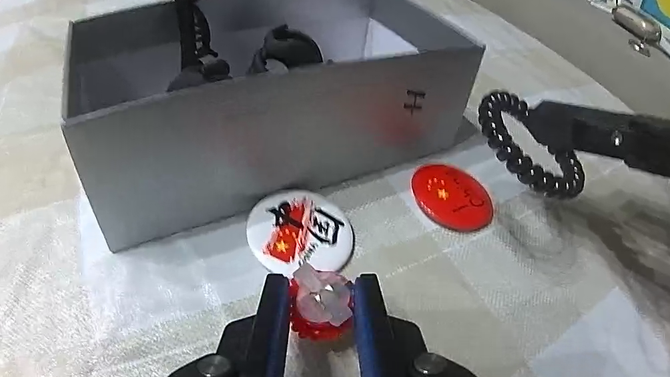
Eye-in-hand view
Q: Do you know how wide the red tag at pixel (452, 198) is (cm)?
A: In reality, the red tag at pixel (452, 198) is 4.3 centimetres wide.
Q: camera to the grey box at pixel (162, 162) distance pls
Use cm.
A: Measured from the camera, the grey box at pixel (162, 162) is 13.5 centimetres away.
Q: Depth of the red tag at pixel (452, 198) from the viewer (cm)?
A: Measured from the camera, the red tag at pixel (452, 198) is 18.5 centimetres away.
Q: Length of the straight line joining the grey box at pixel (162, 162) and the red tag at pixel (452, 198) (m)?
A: From the grey box at pixel (162, 162) to the red tag at pixel (452, 198) it is 0.127 metres.
